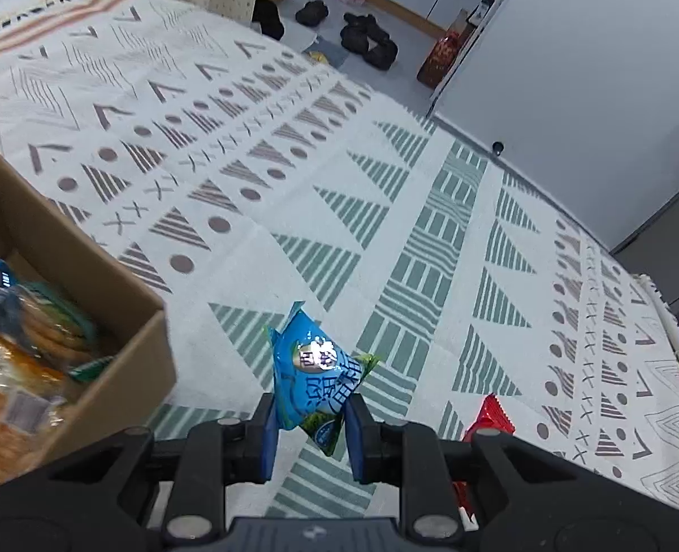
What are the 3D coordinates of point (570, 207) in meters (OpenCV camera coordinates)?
(0.877, -0.269, 1.416)

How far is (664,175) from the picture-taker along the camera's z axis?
1.138 m

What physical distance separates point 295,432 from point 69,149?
0.937 feet

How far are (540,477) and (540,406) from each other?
0.292 m

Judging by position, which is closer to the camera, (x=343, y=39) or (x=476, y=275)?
(x=476, y=275)

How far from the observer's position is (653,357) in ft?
1.424

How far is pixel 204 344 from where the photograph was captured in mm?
247

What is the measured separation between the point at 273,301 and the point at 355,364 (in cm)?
15.3

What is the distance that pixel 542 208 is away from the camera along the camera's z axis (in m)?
0.519

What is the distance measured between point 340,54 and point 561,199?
102.6 centimetres

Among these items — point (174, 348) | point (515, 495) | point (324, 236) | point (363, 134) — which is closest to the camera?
point (515, 495)

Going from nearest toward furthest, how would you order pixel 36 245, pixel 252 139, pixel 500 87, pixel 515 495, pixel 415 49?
pixel 515 495 → pixel 36 245 → pixel 252 139 → pixel 500 87 → pixel 415 49

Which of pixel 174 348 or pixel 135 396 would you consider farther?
pixel 174 348

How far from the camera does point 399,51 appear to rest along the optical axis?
181.1 centimetres

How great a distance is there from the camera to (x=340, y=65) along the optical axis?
58.69 inches

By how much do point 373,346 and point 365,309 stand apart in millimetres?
31

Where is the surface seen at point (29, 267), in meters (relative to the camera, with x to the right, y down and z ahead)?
(-0.196, -0.009, 0.215)

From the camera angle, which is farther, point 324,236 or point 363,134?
point 363,134

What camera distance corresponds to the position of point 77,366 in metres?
0.161

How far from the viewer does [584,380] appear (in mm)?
371

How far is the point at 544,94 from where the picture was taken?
3.958 feet

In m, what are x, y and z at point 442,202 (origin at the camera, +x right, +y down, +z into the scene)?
(0.111, -0.079, 0.438)

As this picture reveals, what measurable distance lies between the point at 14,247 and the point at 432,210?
37.1 cm
